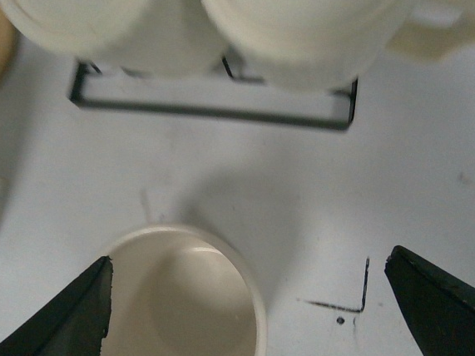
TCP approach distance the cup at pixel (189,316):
7.6 cm
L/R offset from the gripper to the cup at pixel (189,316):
Left 2.2 cm
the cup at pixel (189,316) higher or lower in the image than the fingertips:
Lower
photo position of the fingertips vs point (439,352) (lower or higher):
Higher
